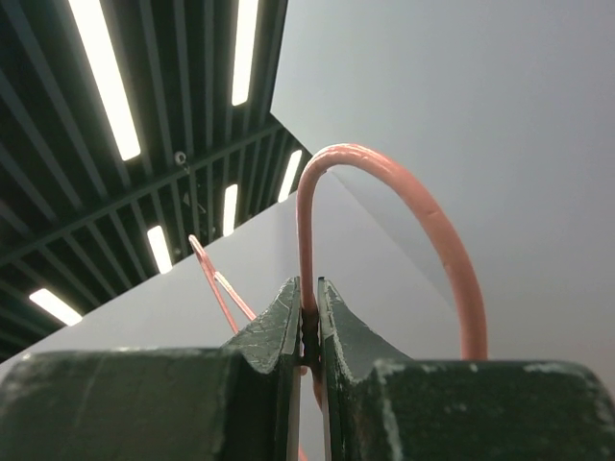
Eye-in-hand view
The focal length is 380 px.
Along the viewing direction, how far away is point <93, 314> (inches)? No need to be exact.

Roughly 32 in.

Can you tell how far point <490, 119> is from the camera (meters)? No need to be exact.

It's 0.66 m away.

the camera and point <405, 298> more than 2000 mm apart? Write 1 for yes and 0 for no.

0

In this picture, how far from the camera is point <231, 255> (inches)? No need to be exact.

37 in from the camera.

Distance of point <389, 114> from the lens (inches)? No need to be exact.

Around 33 in.

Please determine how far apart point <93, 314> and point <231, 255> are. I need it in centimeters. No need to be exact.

My estimate is 33 cm.

